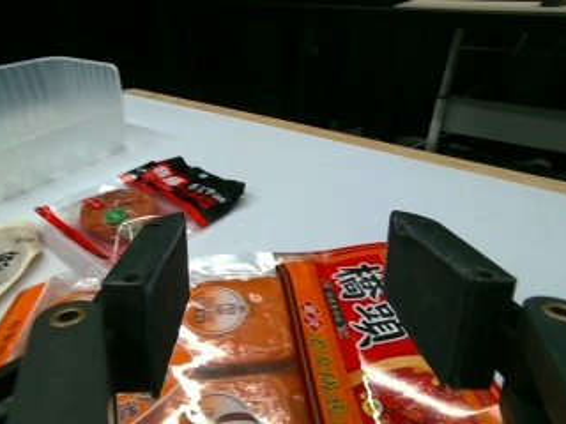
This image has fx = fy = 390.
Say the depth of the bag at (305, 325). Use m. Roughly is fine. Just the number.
0.21

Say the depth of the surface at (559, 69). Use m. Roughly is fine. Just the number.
1.61

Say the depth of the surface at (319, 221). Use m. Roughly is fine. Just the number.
0.33

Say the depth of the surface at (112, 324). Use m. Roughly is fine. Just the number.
0.07

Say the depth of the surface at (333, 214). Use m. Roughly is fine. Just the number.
0.34

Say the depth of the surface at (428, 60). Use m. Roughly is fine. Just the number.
1.96

